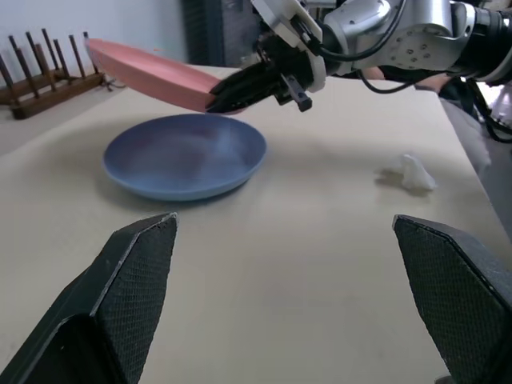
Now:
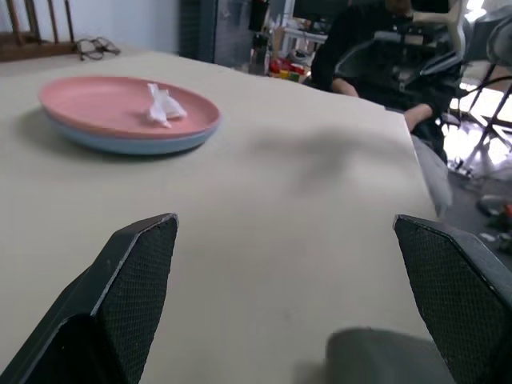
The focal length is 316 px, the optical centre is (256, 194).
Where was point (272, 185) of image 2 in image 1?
[329, 205]
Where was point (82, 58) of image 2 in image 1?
[110, 89]
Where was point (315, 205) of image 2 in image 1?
[375, 221]
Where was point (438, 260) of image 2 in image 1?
on the gripper
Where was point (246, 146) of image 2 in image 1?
[292, 163]
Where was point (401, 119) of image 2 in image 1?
[432, 96]
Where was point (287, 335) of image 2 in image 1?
[386, 365]
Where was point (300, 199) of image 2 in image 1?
[359, 217]
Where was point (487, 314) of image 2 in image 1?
on the gripper
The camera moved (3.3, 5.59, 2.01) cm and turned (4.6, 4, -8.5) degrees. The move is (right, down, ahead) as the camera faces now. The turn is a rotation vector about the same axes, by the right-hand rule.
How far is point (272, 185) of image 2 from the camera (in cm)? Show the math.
Same point in image 1: (329, 205)
Lens distortion: small
With the camera's turn undone = (329, 205) rotated by (-4.6, -4, 8.5) degrees = (302, 239)
Parallax in y = 239 - 185 = 54 px
Pixels from centre = 239 - 194 = 45 px
Depth = (focal length · move down - pixels from centre · move ahead) / parallax = (316 · 5.59 - 45 · 2.01) / 54 = (1766.44 - 90.45) / 54 = 1675.99 / 54 = 31.0 cm
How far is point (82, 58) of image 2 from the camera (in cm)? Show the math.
Same point in image 1: (110, 89)
Lens distortion: small
With the camera's turn undone = (110, 89) rotated by (-4.6, -4, 8.5) degrees = (102, 91)
Parallax in y = 91 - 58 = 33 px
Pixels from centre = 91 - 194 = -103 px
Depth = (focal length · move down - pixels from centre · move ahead) / parallax = (316 · 5.59 - (-103) · 2.01) / 33 = (1766.44 - (-207.03)) / 33 = 1973.47 / 33 = 59.8 cm
